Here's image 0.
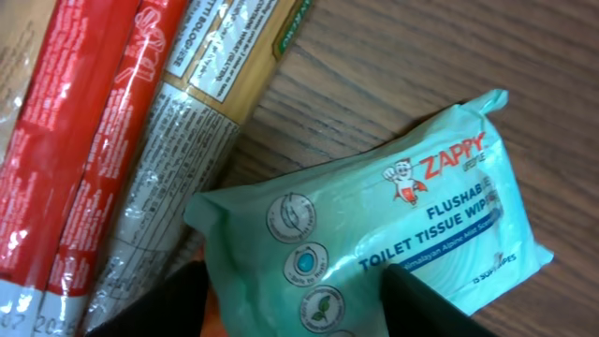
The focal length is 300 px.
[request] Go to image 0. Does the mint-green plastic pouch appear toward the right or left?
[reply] right
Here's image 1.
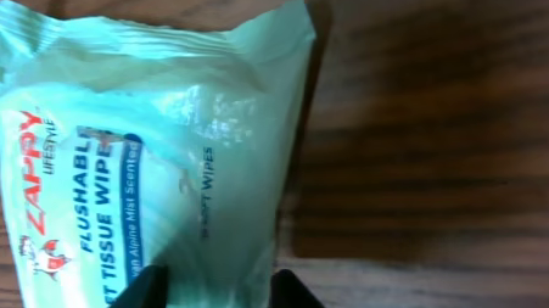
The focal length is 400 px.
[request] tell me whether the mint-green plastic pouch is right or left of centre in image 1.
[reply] left
